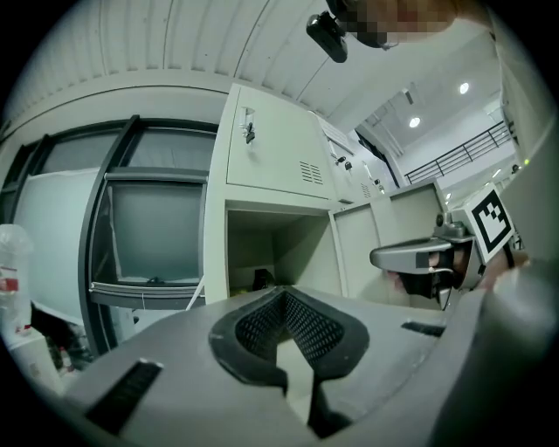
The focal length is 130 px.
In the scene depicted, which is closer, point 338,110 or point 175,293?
point 175,293

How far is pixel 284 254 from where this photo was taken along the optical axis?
1.803ft

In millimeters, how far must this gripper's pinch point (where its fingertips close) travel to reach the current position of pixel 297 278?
385

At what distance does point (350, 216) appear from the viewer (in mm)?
292

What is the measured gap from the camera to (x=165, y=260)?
725 mm

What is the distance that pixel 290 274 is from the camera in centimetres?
50.4

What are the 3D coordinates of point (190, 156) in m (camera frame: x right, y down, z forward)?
(-0.834, -0.614, 1.013)

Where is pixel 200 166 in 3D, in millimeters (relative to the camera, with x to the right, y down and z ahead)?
(-729, -514, 1040)

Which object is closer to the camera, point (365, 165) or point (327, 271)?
point (327, 271)

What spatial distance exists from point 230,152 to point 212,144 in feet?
4.162

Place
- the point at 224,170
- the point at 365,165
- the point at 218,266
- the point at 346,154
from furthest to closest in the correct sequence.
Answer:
the point at 365,165 → the point at 346,154 → the point at 224,170 → the point at 218,266

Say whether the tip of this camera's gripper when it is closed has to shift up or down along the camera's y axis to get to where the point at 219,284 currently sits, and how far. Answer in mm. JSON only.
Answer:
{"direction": "down", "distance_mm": 33}

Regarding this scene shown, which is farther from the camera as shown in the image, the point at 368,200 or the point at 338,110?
the point at 338,110

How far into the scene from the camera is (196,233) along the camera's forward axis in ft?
2.796

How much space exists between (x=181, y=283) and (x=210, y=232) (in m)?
0.908

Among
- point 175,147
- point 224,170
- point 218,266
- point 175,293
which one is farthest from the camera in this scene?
point 175,147

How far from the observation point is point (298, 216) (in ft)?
1.412

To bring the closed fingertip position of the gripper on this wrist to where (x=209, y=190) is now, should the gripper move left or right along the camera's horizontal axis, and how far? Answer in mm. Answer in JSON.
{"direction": "left", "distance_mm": 125}

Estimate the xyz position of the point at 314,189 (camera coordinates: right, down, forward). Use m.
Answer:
(0.084, -0.081, 0.315)

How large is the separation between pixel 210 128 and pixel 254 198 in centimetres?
143.4

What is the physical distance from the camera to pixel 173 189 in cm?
81.2

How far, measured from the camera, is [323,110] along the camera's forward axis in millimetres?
1322

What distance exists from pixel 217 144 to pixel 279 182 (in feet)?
0.493

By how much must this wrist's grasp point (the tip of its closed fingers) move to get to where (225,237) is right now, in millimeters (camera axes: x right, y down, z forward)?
(-93, -30, 86)

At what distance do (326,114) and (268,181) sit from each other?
1.835 meters

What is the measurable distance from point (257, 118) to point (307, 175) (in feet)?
0.700

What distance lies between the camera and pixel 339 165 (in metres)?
0.404
